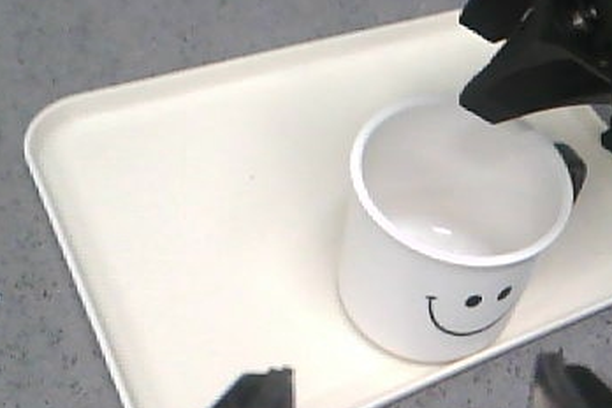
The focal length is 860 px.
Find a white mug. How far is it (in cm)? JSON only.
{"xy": [459, 199], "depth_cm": 42.3}
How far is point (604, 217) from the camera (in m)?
0.48
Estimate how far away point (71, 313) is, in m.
0.38
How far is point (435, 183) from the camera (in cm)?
41.8
